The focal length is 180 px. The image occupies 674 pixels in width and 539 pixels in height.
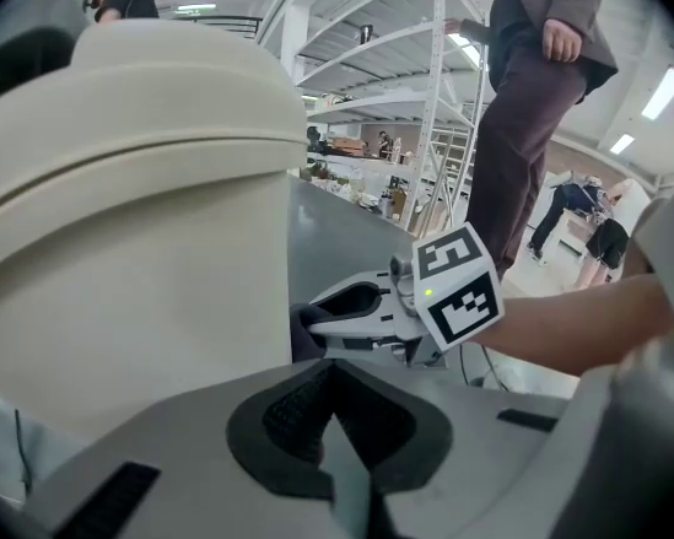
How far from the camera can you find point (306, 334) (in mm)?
183

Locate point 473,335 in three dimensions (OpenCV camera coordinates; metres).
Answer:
(0.113, 0.055, 0.130)

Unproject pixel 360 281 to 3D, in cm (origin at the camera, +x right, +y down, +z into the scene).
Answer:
(2.8, 1.5, 21.9)

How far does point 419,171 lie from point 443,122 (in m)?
0.726

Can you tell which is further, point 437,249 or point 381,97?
point 381,97

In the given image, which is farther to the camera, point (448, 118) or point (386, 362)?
point (448, 118)

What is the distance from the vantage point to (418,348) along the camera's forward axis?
15.2cm

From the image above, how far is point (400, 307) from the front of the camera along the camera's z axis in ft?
0.541

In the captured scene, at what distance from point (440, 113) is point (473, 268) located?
1355 millimetres

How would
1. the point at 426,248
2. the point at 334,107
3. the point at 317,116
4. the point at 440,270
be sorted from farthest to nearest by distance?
the point at 317,116 > the point at 334,107 > the point at 426,248 > the point at 440,270

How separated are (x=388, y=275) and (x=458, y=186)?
1.413m

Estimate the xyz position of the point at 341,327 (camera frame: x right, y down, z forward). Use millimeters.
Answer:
(5, 56, 174)

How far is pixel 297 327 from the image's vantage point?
18.2cm

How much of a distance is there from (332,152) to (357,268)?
4.471 feet

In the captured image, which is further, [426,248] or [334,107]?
[334,107]

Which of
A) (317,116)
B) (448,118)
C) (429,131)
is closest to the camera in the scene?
(429,131)

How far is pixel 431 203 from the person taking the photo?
2.850 feet

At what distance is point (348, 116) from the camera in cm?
148.1

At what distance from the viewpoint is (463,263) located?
0.392 ft

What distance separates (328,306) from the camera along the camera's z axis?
0.231 metres

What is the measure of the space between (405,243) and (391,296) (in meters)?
0.765

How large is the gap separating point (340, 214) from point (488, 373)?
105.7 cm

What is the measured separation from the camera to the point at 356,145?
1.760 m
